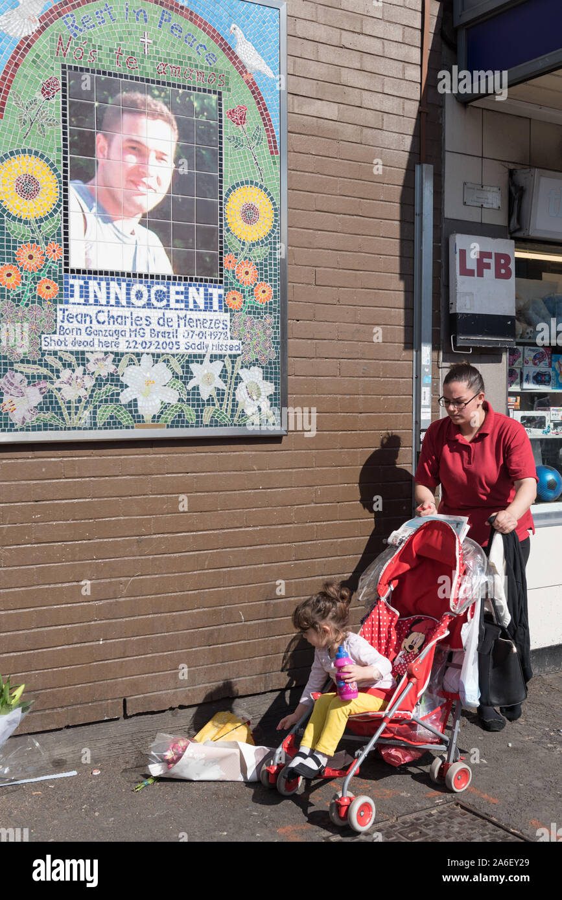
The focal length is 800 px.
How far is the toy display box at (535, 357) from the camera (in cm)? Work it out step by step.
Opposite edges: (523, 356), (551, 356)
Physical size: about 22.5 cm
Apparent size = 551 - 523 = 28 px
Depth = focal length * physical size / apparent size = 800 * 22.5 / 28 = 642.9 cm
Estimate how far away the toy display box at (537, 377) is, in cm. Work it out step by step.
Opposite edges: (522, 378), (551, 378)
Physical size: about 22.9 cm
Apparent size = 551 - 522 = 29 px
Depth = focal length * physical size / apparent size = 800 * 22.9 / 29 = 631.7 cm
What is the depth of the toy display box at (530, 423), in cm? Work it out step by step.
Opposite edges: (509, 416), (550, 416)
Physical size: about 32.0 cm
Apparent size = 550 - 509 = 41 px
Depth = focal length * physical size / apparent size = 800 * 32.0 / 41 = 624.4 cm
